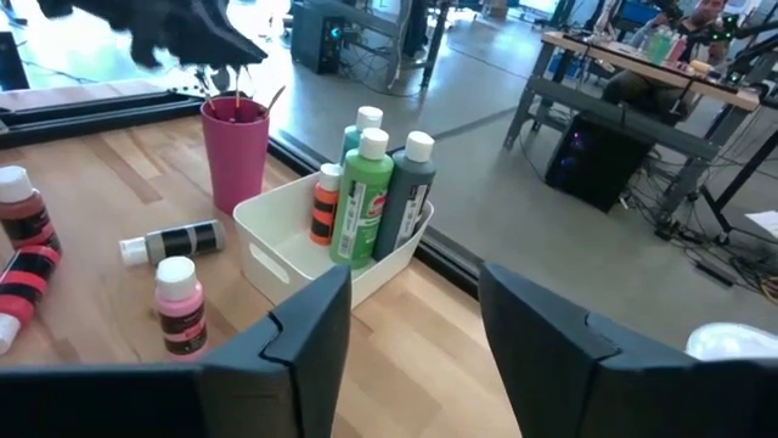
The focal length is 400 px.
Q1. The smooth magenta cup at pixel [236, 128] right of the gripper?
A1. no

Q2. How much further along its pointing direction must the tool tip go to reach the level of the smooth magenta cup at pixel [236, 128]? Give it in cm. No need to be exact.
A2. 34 cm

